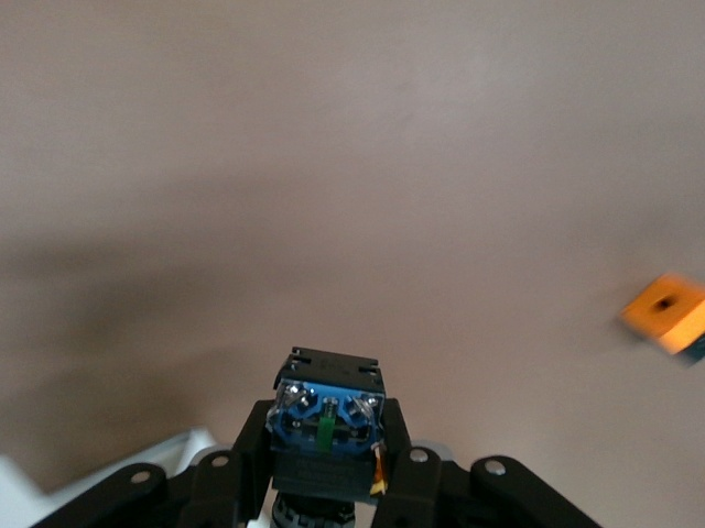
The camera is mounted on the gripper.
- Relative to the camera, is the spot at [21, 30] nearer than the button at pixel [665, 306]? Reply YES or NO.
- YES
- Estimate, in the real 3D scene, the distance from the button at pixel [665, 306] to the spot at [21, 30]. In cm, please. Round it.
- About 77 cm
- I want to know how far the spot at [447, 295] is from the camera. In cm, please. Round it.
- About 54 cm
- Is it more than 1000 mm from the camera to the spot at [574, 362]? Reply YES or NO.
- NO
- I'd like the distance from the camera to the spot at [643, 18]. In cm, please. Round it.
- About 45 cm
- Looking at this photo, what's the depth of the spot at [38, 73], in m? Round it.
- About 0.43 m
